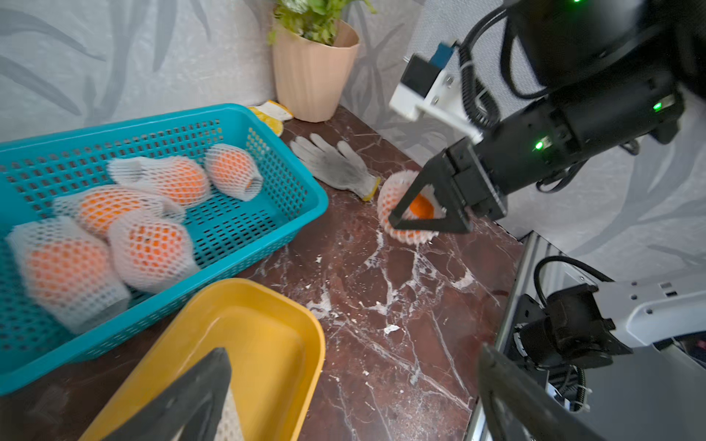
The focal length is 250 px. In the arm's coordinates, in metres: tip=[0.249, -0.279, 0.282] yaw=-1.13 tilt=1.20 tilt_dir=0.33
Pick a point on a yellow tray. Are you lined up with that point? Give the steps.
Yellow tray: pixel (239, 317)
Going straight down, the gripper lands at: (293, 414)
Gap right in the picture ~ -0.083 m
Gap up in the picture ~ 0.101 m
Picture right, in the arm's axes = (cos(yaw), sin(yaw)) = (cos(-1.13), sin(-1.13)) = (0.427, -0.904)
Picture up, in the arm's axes = (-sin(yaw), cos(yaw)) = (0.904, 0.427)
Move = gap right * picture right + gap up * picture up = -0.083 * (0.427, -0.904) + 0.101 * (0.904, 0.427) = (0.056, 0.118) m
Target = tip + move = (0.249, -0.279) + (0.056, 0.118) = (0.305, -0.161) m
Distance to move = sqrt(0.056**2 + 0.118**2) = 0.131 m
Lined up (within 0.02 m)? 0.131 >= 0.02, so no
